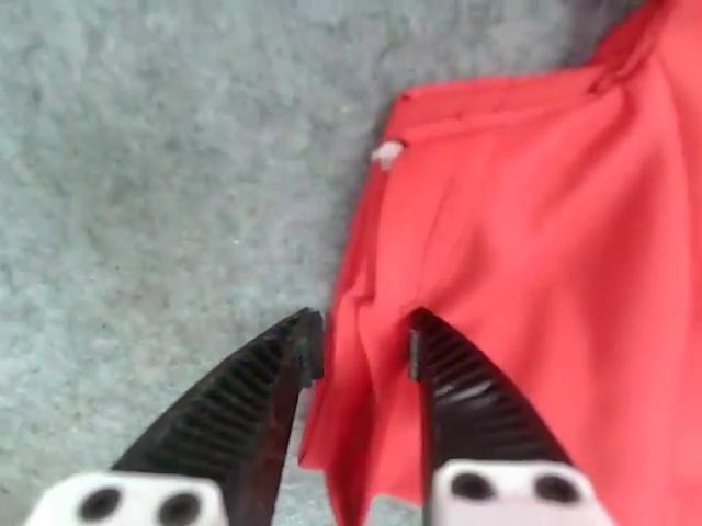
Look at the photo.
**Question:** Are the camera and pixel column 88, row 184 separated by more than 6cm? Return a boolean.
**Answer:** true

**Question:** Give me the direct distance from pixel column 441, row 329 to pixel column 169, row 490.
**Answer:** about 6.1cm

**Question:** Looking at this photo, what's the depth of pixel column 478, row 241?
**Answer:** about 10.6cm

